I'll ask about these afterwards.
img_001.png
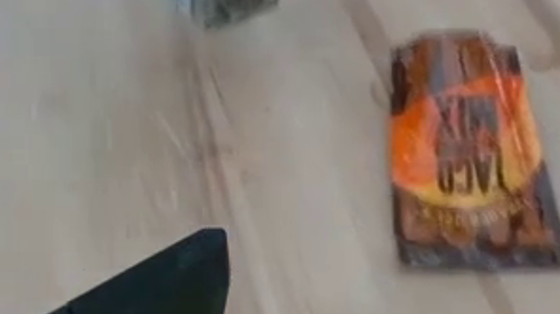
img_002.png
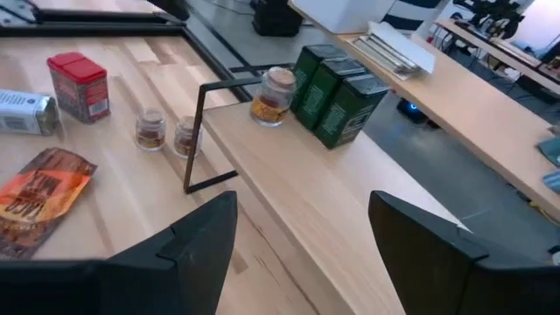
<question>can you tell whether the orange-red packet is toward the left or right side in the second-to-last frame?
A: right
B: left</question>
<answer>A</answer>
